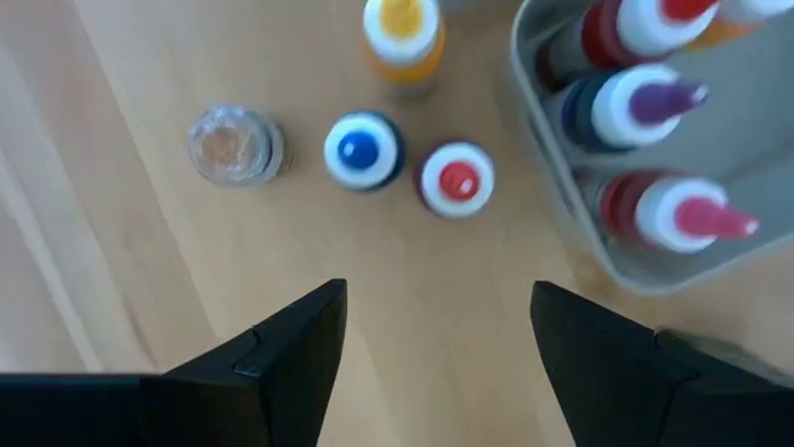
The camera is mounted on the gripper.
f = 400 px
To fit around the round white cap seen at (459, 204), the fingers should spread 3 cm.
